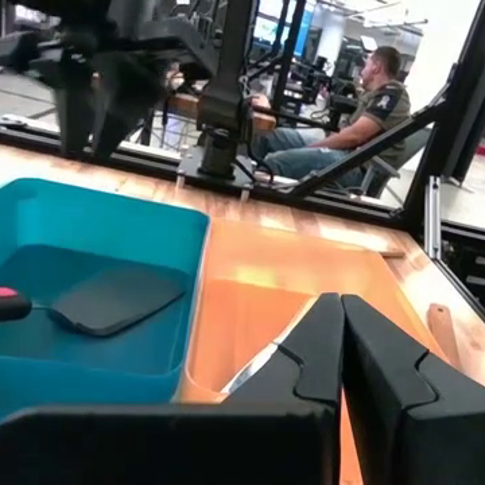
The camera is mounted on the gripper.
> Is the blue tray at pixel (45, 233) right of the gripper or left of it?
Left
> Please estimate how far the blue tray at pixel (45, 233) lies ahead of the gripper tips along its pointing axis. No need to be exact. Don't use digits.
Thirty-three centimetres
